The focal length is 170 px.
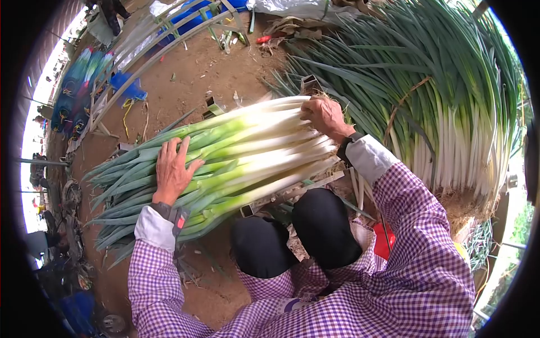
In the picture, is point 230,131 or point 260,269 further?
point 230,131

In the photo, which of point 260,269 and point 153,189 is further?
point 153,189

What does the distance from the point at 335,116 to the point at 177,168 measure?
0.386m

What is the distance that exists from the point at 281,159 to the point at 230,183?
0.451 ft

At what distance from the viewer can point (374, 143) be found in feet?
0.989

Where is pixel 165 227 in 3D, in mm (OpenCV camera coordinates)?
(-219, 128, 278)

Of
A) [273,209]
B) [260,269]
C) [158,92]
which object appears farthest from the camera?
[158,92]

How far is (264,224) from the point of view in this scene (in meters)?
0.345

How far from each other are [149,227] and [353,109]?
2.503 feet

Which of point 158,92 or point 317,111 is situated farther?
point 158,92

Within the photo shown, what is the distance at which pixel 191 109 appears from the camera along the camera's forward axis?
885 mm

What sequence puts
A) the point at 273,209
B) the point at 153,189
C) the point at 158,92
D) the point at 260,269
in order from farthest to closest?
the point at 158,92 > the point at 273,209 > the point at 153,189 > the point at 260,269

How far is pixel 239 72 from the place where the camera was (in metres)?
0.891

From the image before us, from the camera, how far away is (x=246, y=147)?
0.454m

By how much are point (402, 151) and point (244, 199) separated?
26.05 inches

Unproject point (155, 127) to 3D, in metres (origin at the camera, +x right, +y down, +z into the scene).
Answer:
(-0.792, -0.235, 0.932)

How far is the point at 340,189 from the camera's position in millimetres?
782

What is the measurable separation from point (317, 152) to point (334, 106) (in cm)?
12.7

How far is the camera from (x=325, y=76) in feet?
2.453

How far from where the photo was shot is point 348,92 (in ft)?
2.289

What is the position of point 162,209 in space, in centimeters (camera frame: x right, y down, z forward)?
(-23.5, 9.6, 29.6)

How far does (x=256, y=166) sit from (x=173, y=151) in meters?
0.206

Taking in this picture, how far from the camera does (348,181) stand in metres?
0.755
